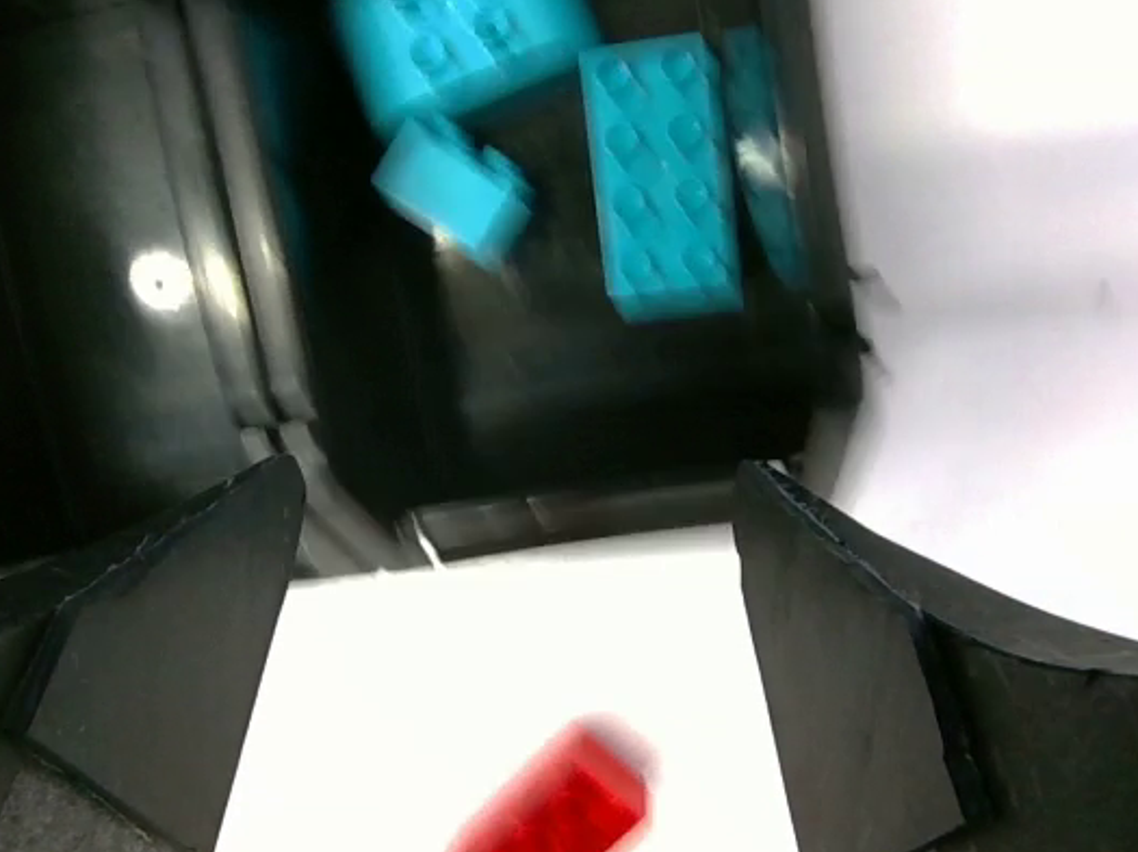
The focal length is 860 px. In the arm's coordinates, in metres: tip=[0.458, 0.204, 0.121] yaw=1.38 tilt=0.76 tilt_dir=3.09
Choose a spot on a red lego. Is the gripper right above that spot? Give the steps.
Red lego: at (551, 814)
Going straight down, the gripper lands at: (575, 397)
Gap right in the picture ≈ -0.005 m
Gap up in the picture ≈ -0.125 m
Picture right, in the arm's axes = (cos(yaw), sin(yaw)) = (cos(1.38), sin(1.38)) = (0.190, 0.982)
Picture up, in the arm's axes = (-sin(yaw), cos(yaw)) = (-0.982, 0.190)
Move = gap right × picture right + gap up × picture up = -0.005 × (0.190, 0.982) + (-0.125) × (-0.982, 0.190) = (0.122, -0.029) m
Target = tip + move = (0.458, 0.204) + (0.122, -0.029) = (0.580, 0.175) m
Length of the move = √(0.122² + (-0.029)²) = 0.125 m
Lined up (within 0.02 m)? 0.125 ≥ 0.02, so no
